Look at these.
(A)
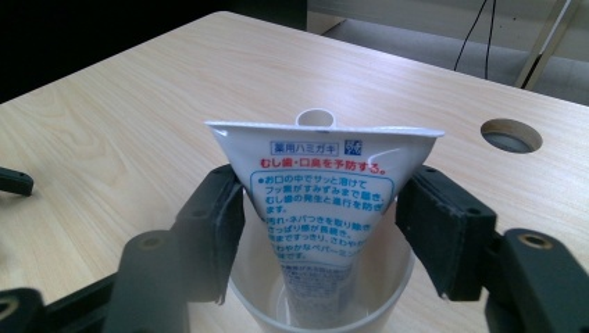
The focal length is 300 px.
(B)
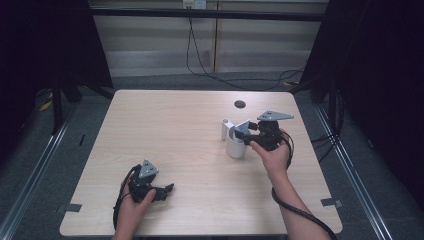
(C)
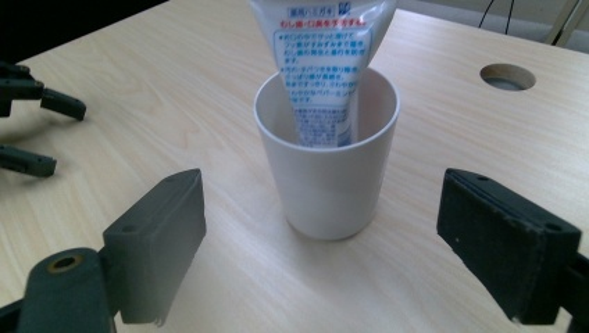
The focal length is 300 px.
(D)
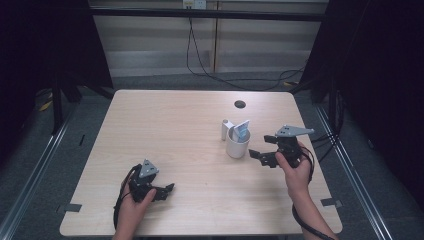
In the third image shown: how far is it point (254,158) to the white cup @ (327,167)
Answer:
approximately 13.7 centimetres
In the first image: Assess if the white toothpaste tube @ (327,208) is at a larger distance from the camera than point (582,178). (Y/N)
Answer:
N
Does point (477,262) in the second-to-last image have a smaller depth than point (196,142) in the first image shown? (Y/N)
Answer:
Y
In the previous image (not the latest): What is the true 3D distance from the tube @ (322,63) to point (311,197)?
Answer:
approximately 7.3 centimetres
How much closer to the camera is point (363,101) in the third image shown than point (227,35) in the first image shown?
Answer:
33.4 centimetres
